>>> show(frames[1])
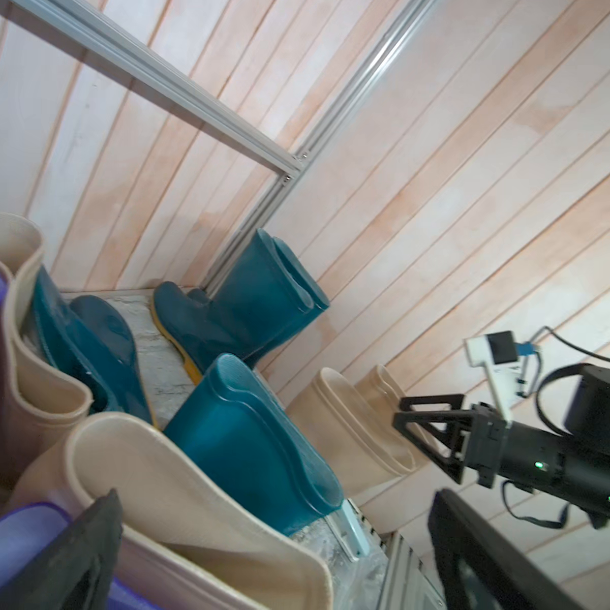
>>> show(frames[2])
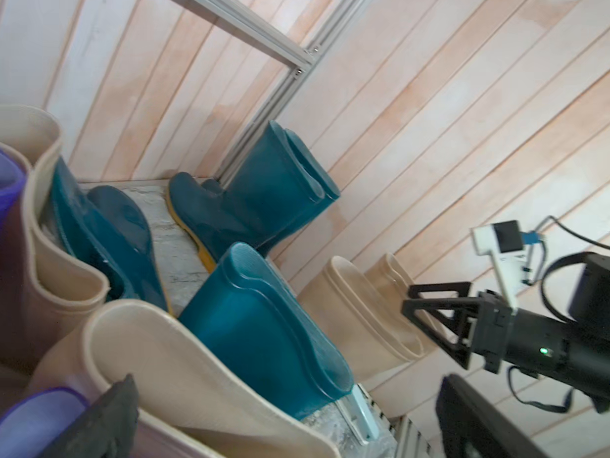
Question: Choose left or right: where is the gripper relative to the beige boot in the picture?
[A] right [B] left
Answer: A

